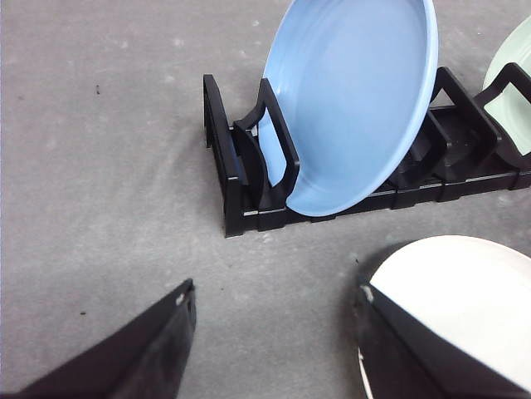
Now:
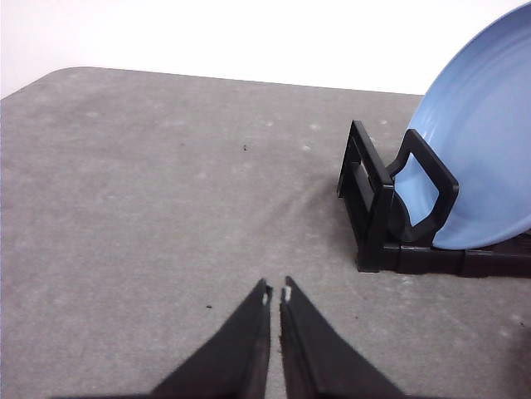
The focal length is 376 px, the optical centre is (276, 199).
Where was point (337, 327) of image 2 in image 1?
[205, 303]
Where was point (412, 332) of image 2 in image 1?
[268, 291]
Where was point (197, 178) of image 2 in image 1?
[46, 148]
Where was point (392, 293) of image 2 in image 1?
[253, 255]
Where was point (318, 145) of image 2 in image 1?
[183, 72]
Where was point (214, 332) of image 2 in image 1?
[92, 338]
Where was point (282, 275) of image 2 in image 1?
[153, 259]
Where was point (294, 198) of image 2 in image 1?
[159, 157]
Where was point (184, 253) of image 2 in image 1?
[48, 257]
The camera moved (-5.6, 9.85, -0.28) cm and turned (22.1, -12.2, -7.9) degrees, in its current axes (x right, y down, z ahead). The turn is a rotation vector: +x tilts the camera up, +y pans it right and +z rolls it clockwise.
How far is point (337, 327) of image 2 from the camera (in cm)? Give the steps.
Match in image 1: (205, 303)
Lens distortion: small
With the camera's turn undone = (205, 303) rotated by (-22.1, 12.2, 7.9) degrees = (253, 475)
Parallax in y = 475 − 327 = 148 px
Pixels from centre = 475 − 199 = 276 px
Depth = (focal length × move down − pixels from centre × move ahead) / parallax = (376 × 9.85 − 276 × (-0.28)) / 148 = (3703.6 − (-77.28)) / 148 = 3780.88 / 148 = 25.5 cm
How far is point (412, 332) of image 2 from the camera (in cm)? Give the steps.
Match in image 1: (268, 291)
Lens distortion: small
With the camera's turn undone = (268, 291) rotated by (-22.1, 12.2, 7.9) degrees = (329, 478)
Parallax in y = 478 − 332 = 146 px
Pixels from centre = 478 − 199 = 279 px
Depth = (focal length × move down − pixels from centre × move ahead) / parallax = (376 × 9.85 − 279 × (-0.28)) / 146 = (3703.6 − (-78.12)) / 146 = 3781.72 / 146 = 25.9 cm
